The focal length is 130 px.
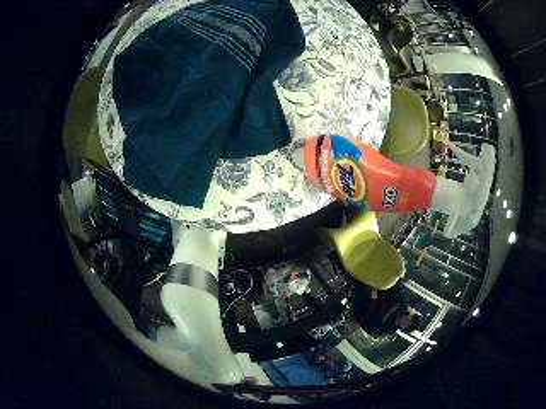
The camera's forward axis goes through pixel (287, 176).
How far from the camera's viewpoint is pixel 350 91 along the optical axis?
0.291 metres

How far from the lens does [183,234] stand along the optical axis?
0.688 ft

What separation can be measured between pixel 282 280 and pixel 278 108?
1.317 m

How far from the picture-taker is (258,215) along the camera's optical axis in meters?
0.253

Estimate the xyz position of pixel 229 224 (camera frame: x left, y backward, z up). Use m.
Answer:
(0.123, -0.231, -0.108)

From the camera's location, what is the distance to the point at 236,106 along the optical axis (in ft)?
0.554

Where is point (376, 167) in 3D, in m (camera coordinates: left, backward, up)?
(-0.099, -0.131, 0.003)

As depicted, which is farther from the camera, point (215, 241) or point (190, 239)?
point (215, 241)

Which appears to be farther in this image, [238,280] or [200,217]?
[238,280]

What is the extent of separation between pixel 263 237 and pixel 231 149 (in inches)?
48.99

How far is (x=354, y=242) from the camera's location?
101.9 centimetres

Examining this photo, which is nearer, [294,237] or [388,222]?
[294,237]

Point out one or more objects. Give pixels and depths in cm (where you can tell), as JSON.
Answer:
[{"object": "orange spray bottle", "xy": [365, 176], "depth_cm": 13.9}, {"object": "round table", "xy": [342, 51]}, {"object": "dark blue cloth", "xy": [200, 94], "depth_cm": 14.6}]

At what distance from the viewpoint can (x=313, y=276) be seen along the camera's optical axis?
1.007 metres

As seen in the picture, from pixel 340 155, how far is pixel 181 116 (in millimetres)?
242

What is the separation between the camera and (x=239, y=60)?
0.475 feet

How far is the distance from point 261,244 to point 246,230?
1172 mm

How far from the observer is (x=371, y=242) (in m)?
1.067
